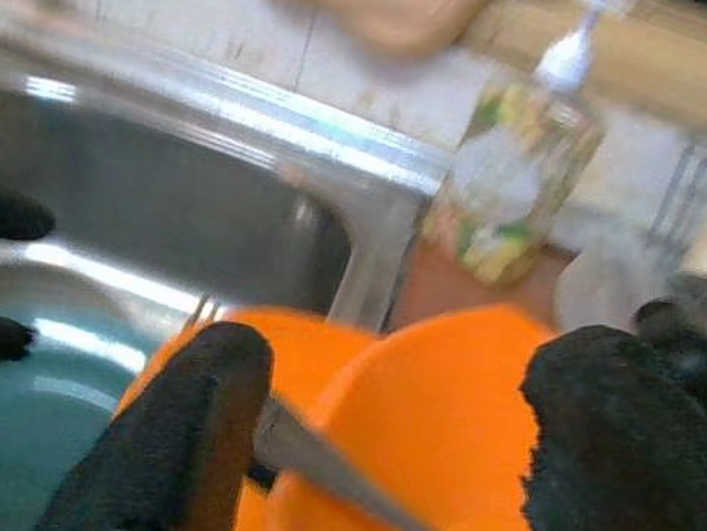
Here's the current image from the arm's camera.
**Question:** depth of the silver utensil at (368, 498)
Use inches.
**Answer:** 6.5 in

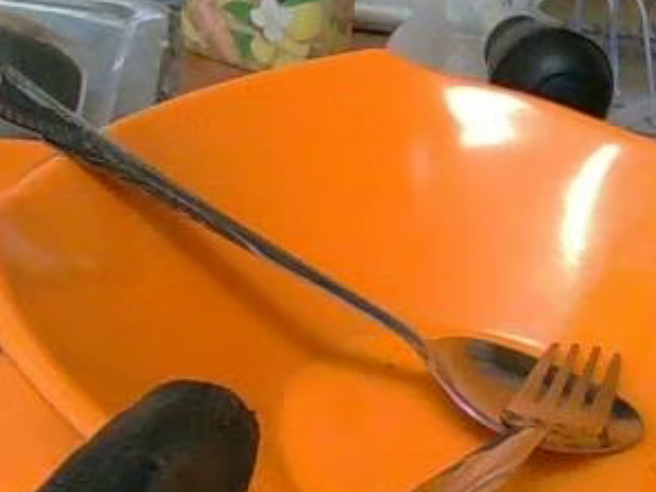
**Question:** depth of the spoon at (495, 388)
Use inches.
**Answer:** 8.3 in

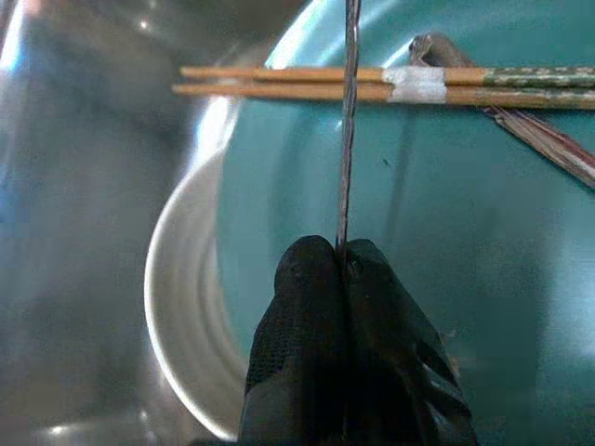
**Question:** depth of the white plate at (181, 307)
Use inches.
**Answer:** 7.6 in

